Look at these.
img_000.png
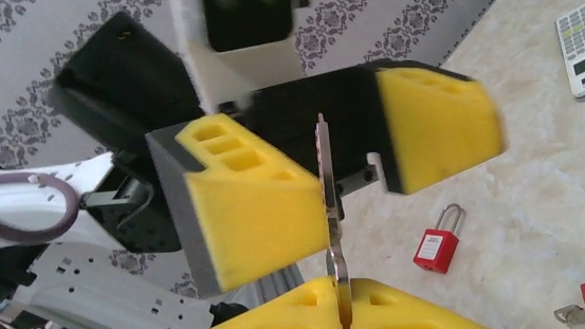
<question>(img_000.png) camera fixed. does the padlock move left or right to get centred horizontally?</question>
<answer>Left</answer>
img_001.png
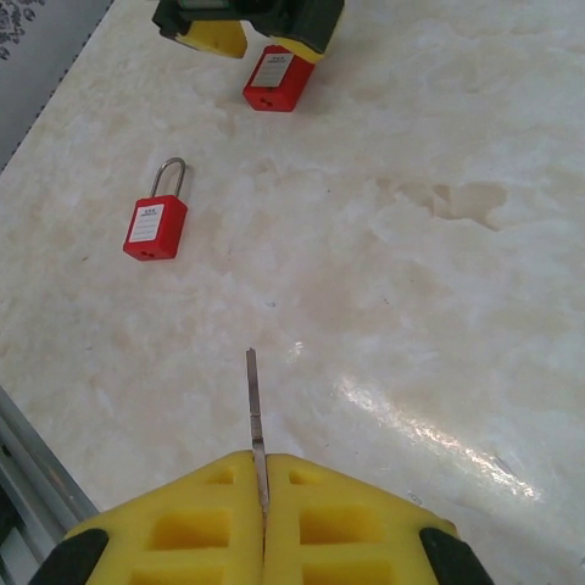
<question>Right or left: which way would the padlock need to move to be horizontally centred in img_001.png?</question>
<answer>Right</answer>
